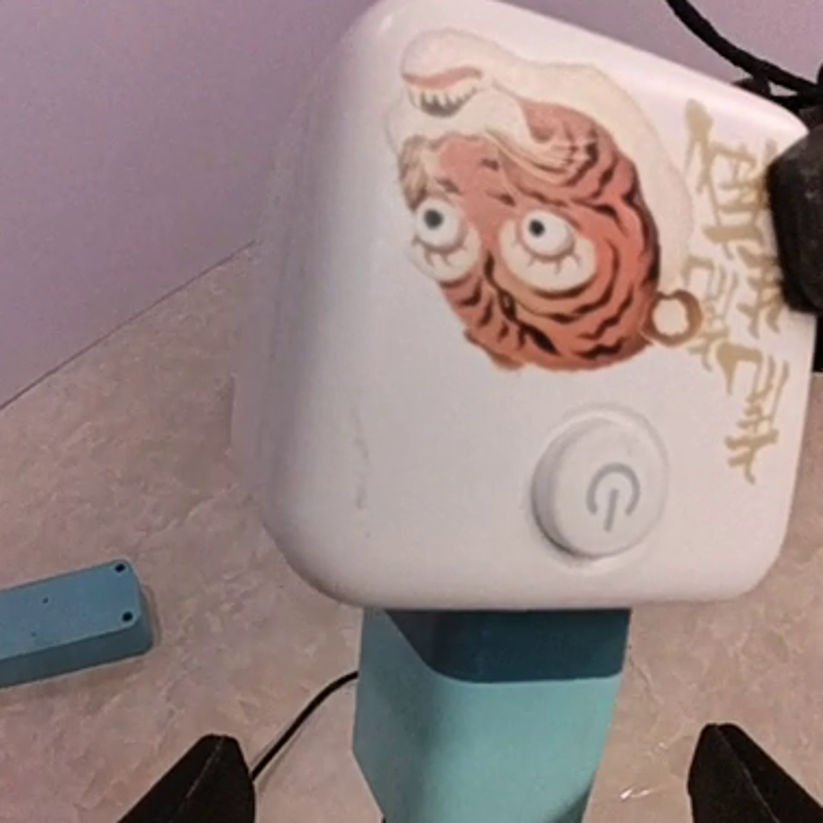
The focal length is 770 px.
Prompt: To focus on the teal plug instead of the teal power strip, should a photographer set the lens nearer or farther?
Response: nearer

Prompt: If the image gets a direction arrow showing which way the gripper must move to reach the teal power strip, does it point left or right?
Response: left

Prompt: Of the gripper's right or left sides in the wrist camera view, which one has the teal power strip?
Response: left

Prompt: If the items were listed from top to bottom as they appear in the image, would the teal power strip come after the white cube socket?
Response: yes

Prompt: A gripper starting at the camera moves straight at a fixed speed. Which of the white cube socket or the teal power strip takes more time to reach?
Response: the teal power strip

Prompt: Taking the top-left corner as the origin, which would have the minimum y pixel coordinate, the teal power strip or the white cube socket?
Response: the white cube socket

